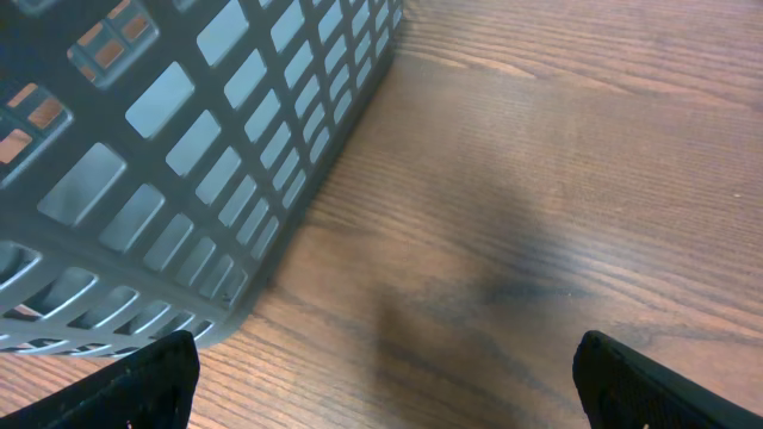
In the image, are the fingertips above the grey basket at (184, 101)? No.
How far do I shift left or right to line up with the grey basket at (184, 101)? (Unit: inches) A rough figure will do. Left: 3 in.
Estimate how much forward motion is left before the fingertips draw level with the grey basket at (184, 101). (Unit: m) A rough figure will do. 0.07 m.
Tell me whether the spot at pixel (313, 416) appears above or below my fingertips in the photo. Below.
